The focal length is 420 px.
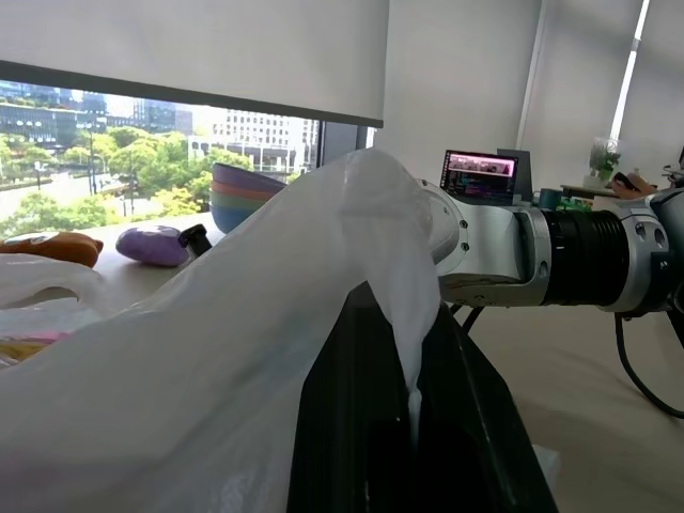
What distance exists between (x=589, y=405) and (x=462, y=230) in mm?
152

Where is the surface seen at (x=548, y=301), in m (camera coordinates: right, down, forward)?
(0.111, 0.024, 0.232)

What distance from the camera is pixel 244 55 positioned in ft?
3.467

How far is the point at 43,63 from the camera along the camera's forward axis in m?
0.736

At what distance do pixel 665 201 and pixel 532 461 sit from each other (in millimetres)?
234

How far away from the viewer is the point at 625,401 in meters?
0.276

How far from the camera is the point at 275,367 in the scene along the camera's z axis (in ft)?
0.315

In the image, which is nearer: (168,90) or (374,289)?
(374,289)

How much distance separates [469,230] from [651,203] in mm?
105

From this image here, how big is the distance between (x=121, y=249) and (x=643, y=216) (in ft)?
1.562

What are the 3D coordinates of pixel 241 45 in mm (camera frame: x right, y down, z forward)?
(-257, -525, 1042)

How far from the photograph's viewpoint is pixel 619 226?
8.88 inches

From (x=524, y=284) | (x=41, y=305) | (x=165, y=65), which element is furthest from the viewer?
(x=165, y=65)

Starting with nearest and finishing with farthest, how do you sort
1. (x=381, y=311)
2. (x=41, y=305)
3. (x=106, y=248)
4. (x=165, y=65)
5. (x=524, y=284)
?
(x=381, y=311) < (x=524, y=284) < (x=41, y=305) < (x=106, y=248) < (x=165, y=65)

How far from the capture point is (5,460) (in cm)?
10.1

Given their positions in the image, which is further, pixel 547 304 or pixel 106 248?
pixel 106 248

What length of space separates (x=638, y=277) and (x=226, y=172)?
0.475m

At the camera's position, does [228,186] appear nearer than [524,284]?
No

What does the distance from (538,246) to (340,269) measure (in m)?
0.164

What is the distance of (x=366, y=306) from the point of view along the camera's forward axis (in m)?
0.072

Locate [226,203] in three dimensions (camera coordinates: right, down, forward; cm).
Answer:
(-15.6, -7.1, 55.9)

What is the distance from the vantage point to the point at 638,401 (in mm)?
277

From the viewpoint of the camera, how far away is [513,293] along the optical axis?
0.228 meters
